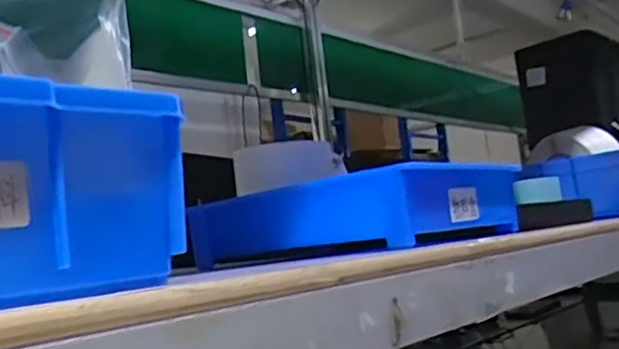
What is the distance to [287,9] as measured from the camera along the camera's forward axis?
6.107 ft

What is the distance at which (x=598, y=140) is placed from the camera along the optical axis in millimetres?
1087

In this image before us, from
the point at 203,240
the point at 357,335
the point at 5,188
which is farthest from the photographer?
the point at 203,240

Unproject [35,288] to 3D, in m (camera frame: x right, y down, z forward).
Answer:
(-0.124, 0.052, 0.295)

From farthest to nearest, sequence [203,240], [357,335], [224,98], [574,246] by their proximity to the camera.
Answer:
[224,98] > [574,246] > [203,240] > [357,335]

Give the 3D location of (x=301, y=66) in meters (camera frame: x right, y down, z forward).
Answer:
(-0.022, -0.303, 1.833)

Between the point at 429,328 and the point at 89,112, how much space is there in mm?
287

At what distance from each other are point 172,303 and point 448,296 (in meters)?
0.259

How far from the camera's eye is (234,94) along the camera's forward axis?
1699mm

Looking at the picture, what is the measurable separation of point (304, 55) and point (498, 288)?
1.374 m

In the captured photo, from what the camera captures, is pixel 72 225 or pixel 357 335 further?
pixel 357 335

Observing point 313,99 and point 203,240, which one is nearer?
point 203,240

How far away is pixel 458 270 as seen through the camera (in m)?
0.526

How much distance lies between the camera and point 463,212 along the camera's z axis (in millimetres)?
587

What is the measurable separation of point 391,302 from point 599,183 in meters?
0.628

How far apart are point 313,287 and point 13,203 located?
178mm

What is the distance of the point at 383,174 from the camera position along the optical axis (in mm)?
537

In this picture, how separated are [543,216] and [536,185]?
0.178 ft

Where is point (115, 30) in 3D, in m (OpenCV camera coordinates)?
(-0.112, -0.083, 0.376)

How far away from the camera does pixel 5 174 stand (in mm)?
284

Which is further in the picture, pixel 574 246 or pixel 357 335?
pixel 574 246

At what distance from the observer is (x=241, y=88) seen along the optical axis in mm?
1670

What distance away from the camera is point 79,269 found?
0.305 m
